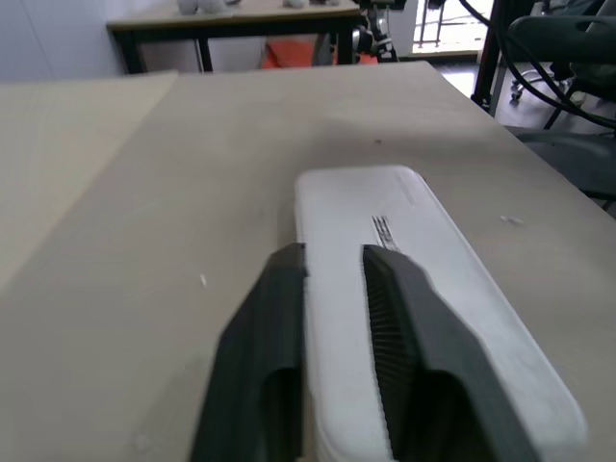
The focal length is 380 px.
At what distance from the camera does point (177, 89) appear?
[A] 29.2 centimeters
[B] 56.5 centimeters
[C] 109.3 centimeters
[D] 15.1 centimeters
B
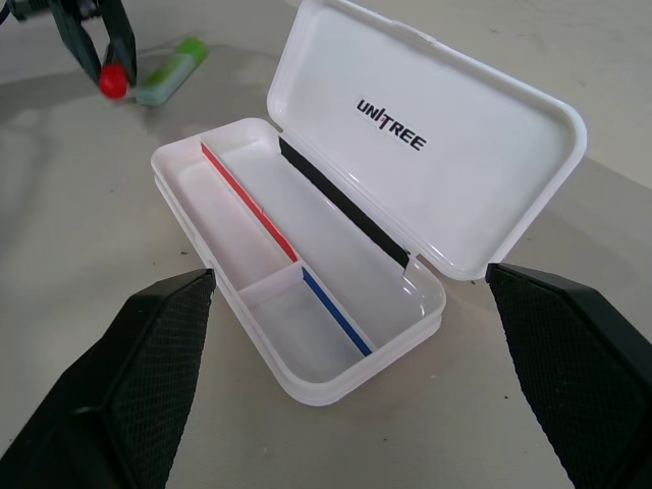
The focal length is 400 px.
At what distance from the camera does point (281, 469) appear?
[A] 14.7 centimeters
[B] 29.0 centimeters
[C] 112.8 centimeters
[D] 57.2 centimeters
A
